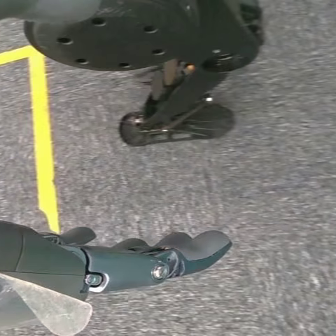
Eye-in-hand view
The yellow floor tape located at (41, 140) is at a depth of 17 inches.
From the viewpoint of this photo, point (257, 298) is 14 inches away.
The camera is separated from point (330, 105) by 16 inches.
